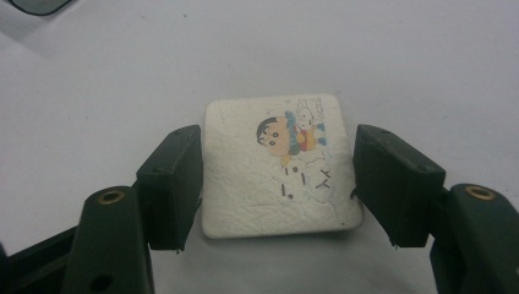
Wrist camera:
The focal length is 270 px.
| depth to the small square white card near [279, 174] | 0.090 m. |
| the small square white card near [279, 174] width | 0.051 m. |
